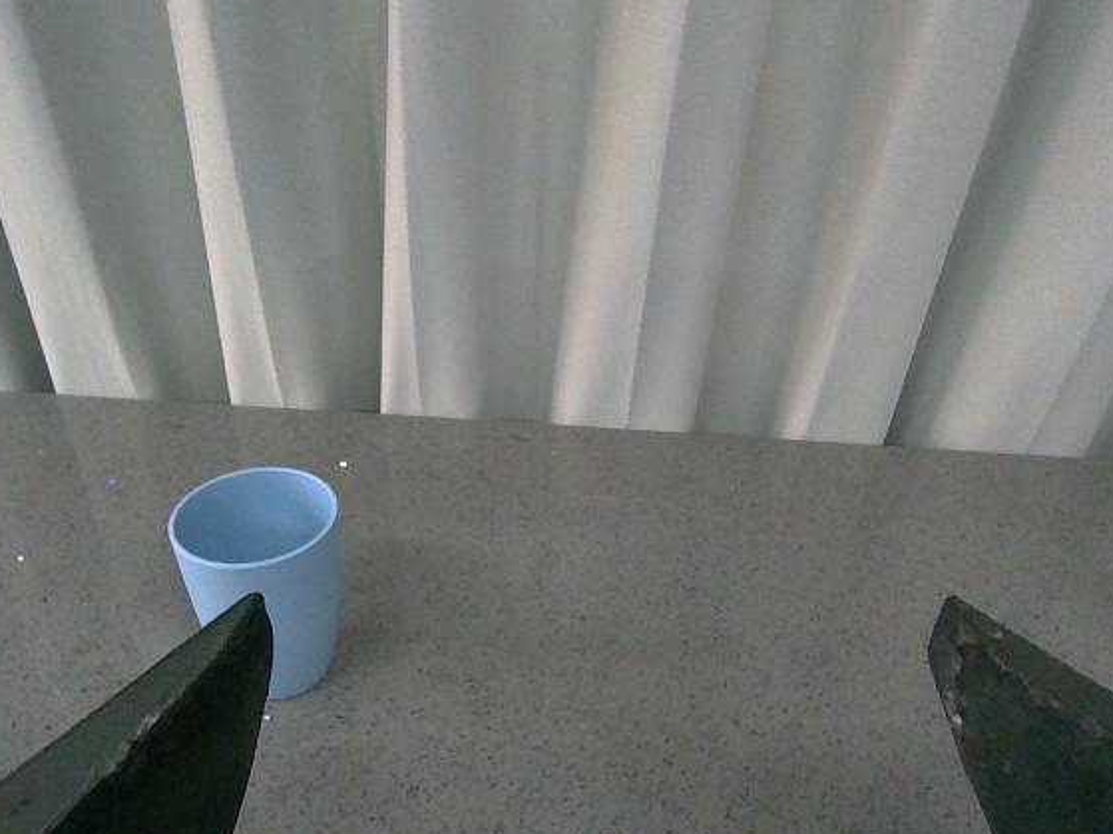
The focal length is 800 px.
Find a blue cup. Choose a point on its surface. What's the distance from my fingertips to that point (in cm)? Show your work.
Where the fingertips would meet: at (589, 624), depth: about 10.2 cm
Blue cup: at (255, 530), depth: about 42.6 cm
Forward = object depth - fingertip depth = 42.6 - 10.2 = 32.4 cm
Right of the fingertips: about -15.0 cm
Down from the fingertips: about 1.8 cm
Straight-line distance = sqrt(forward^2 + right^2 + down^2) = sqrt(32.4^2 + (-15.0)^2 + 1.8^2) = 35.7 cm
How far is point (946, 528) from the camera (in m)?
0.564
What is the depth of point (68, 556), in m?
0.512
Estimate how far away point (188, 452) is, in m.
0.630
